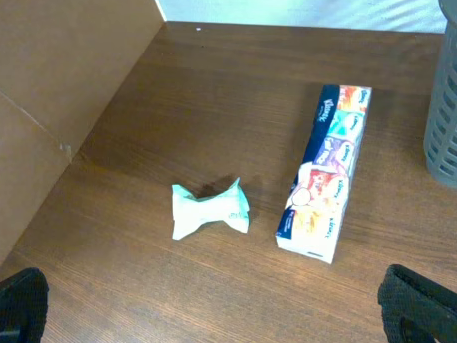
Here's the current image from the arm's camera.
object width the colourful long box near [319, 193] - 0.07 metres
